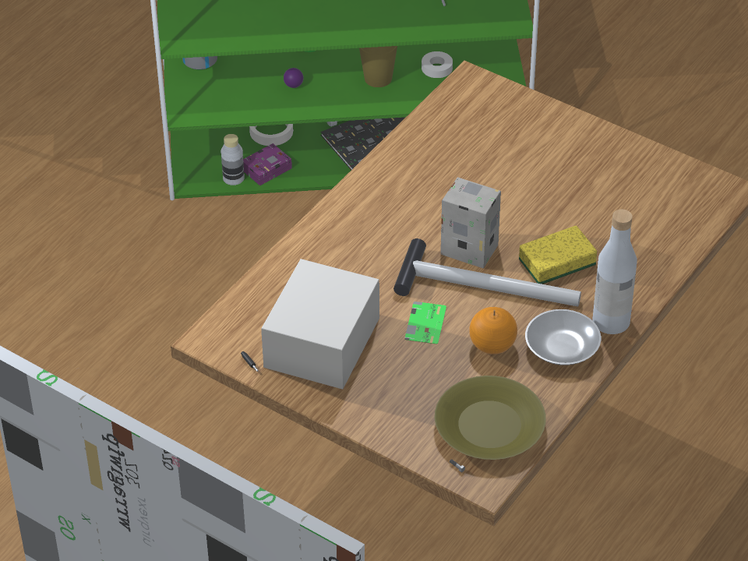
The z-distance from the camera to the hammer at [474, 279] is 11.4 ft.
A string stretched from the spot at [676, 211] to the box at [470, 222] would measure 1.3 ft.
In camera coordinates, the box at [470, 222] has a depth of 11.3 ft.
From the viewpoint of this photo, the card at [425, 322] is 11.3 ft away.
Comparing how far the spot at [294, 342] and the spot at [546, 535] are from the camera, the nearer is the spot at [294, 342].
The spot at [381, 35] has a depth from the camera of 14.4 ft.
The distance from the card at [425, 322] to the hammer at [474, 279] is 0.4 ft.
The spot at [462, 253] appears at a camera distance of 11.5 ft.
